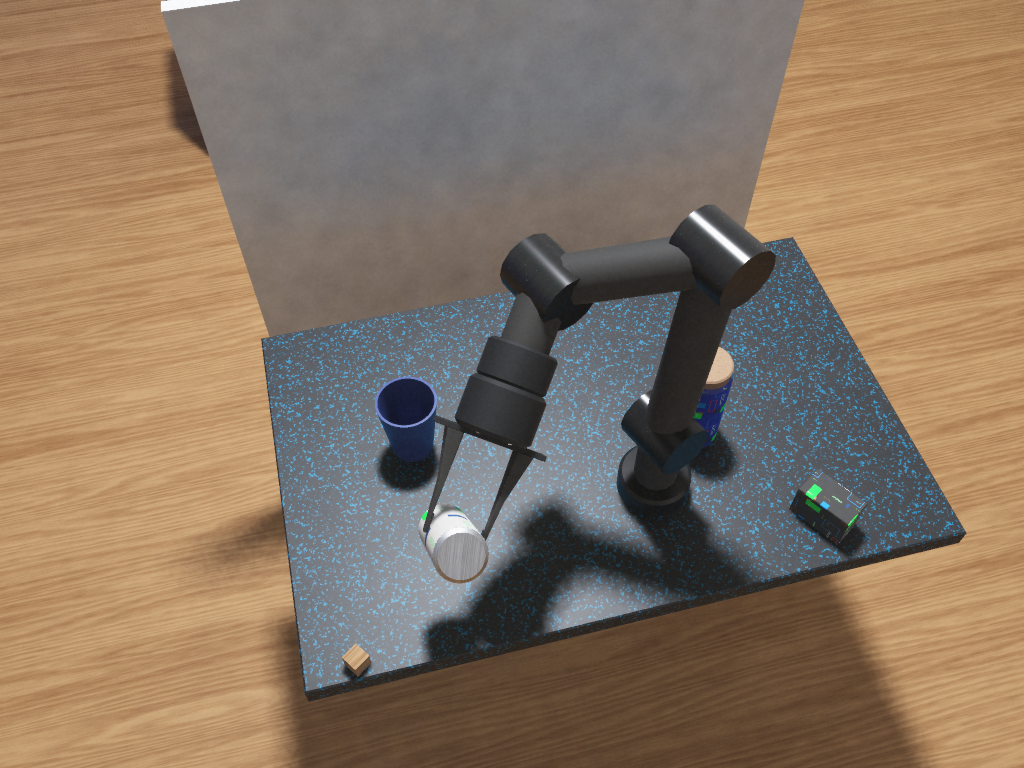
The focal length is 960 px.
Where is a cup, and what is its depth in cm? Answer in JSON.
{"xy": [408, 410], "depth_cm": 123.2}
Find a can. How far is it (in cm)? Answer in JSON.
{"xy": [454, 544], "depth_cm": 89.5}
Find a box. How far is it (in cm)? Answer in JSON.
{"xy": [827, 506], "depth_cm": 113.3}
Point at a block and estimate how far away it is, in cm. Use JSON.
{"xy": [356, 660], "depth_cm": 105.8}
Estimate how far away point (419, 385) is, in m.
1.194
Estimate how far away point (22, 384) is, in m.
2.153
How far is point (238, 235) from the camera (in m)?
1.397
